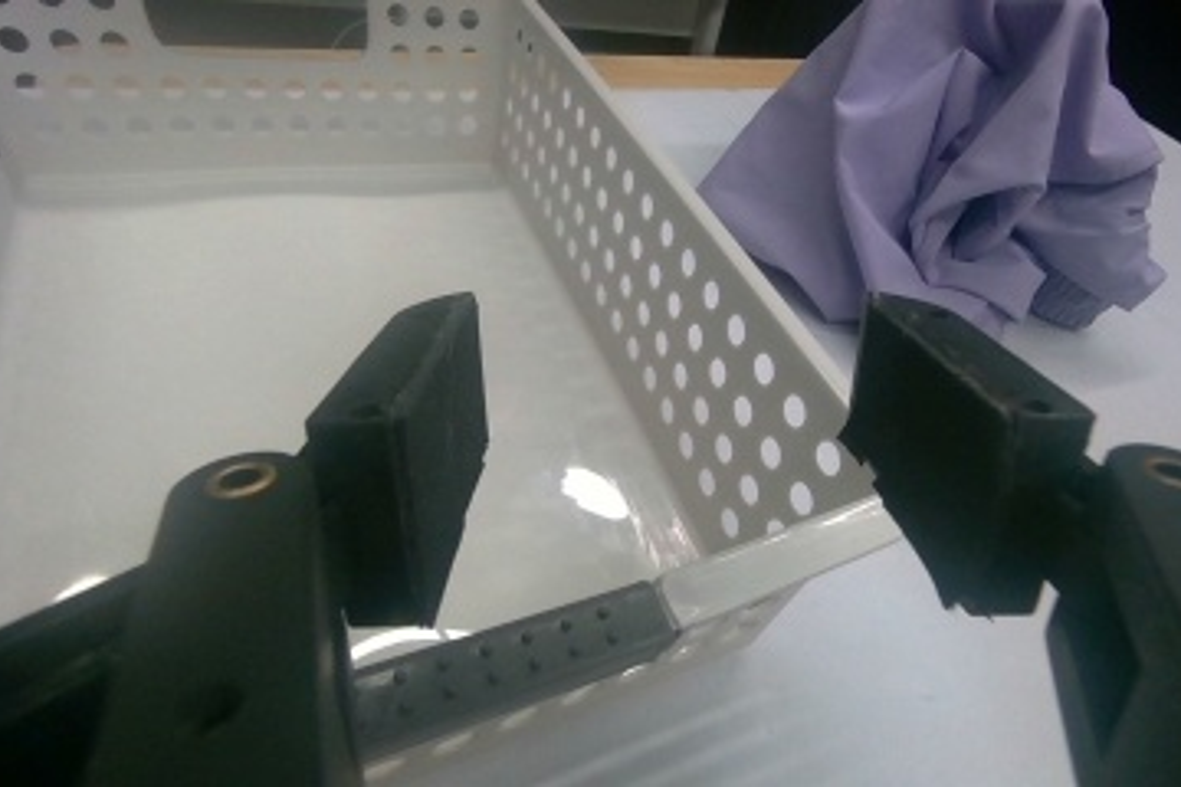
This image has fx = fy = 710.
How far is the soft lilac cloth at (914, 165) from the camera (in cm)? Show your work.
Real span ≈ 18.9 cm
Edges: (716, 165), (1156, 165)
Span in the image = 1156 - 716 = 440 px
Distance = focal length · real span / span in the image = 710 · 18.9 / 440 = 30.5 cm
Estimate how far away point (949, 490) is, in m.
0.09
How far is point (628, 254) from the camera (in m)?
0.24
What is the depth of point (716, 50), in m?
1.91
